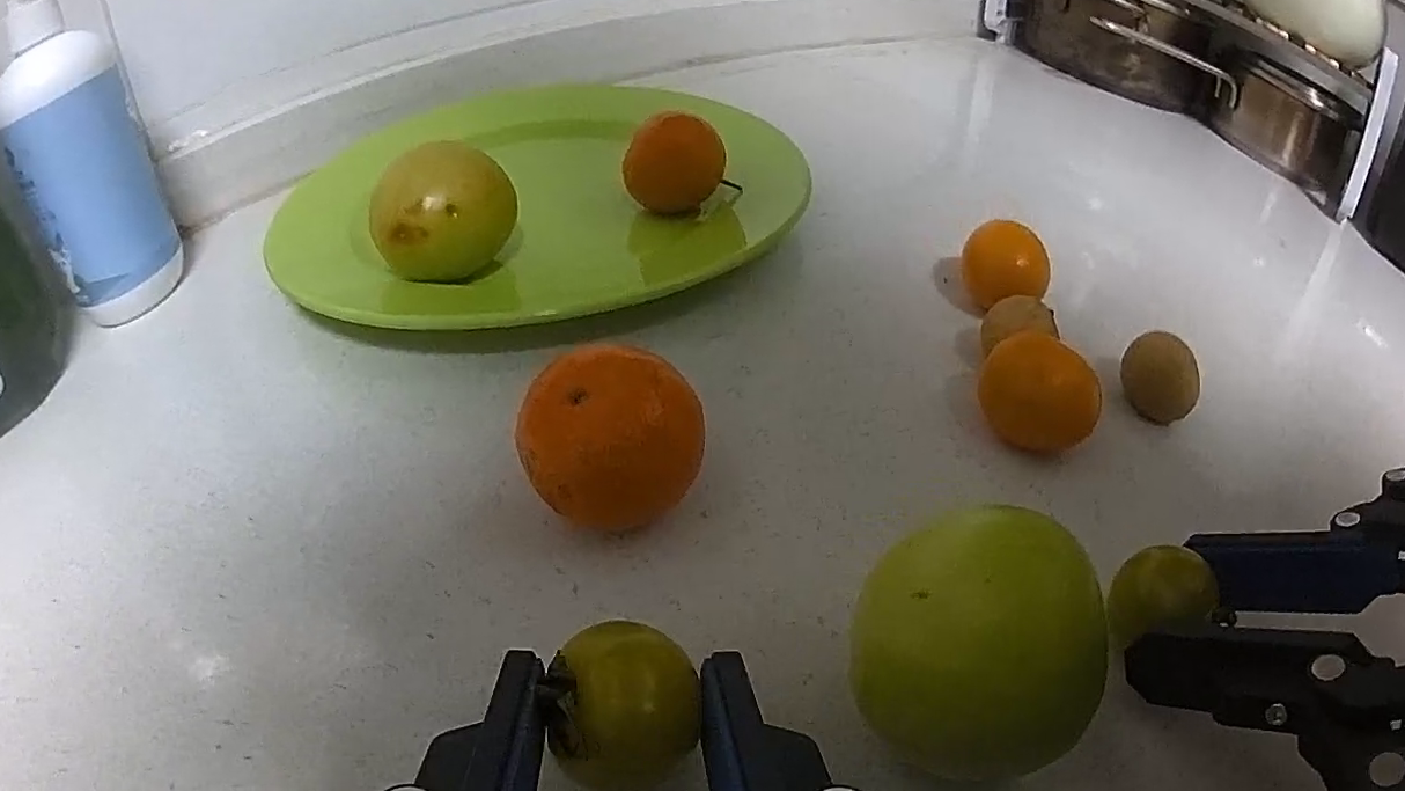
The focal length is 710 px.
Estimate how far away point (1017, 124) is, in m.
0.355
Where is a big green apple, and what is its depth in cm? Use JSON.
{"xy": [980, 638], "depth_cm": 9.5}
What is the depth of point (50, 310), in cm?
23.3
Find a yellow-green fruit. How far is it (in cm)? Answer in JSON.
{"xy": [442, 210], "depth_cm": 20.2}
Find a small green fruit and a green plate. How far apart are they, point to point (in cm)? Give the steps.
Small green fruit: pixel (625, 722), depth ≈ 10.5 cm
Green plate: pixel (747, 215), depth ≈ 23.5 cm
Gap in the image plane ≈ 14.0 cm
Depth gap = 23.5 - 10.5 = 13.0 cm
Total distance = sqrt(gap in the image plane^2 + depth gap^2) = sqrt(14.0^2 + 13.0^2) = 19.1 cm
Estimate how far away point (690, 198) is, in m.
0.243
